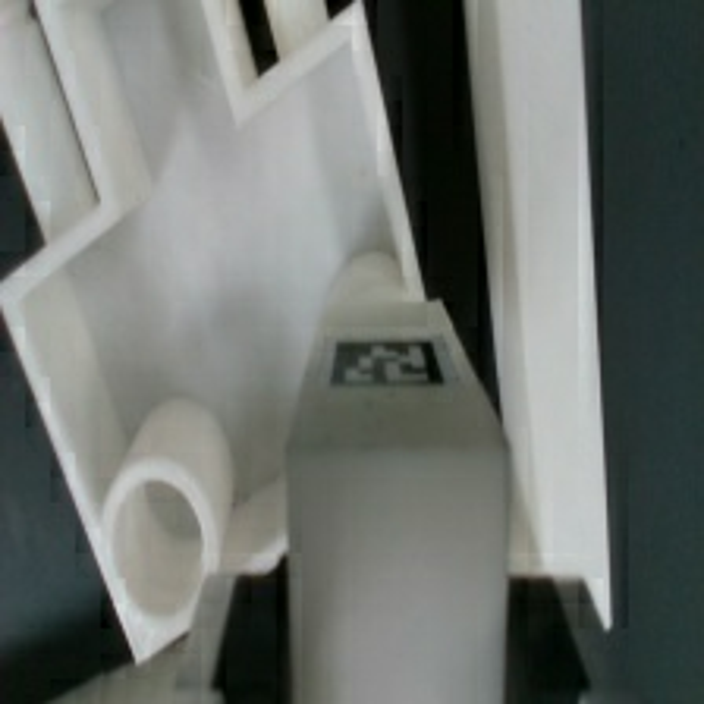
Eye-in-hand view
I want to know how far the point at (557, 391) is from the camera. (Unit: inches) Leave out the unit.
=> 5.5
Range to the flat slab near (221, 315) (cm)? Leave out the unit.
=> 15.6
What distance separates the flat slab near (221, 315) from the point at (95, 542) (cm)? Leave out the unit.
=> 5.0
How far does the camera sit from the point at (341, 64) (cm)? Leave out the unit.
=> 14.5
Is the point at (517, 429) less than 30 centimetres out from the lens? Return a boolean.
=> True
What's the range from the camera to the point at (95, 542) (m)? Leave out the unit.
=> 0.137
